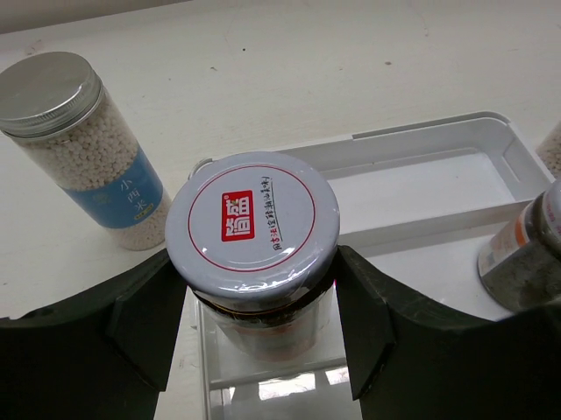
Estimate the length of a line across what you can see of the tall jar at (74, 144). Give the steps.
Actual size ≈ 15.3 cm
Edges: (23, 60), (138, 249)
Size in pixels = √((138 − 23)² + (249 − 60)²) = 221 px
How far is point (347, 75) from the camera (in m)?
0.393
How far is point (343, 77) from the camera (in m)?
0.391
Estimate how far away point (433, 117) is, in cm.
35.0
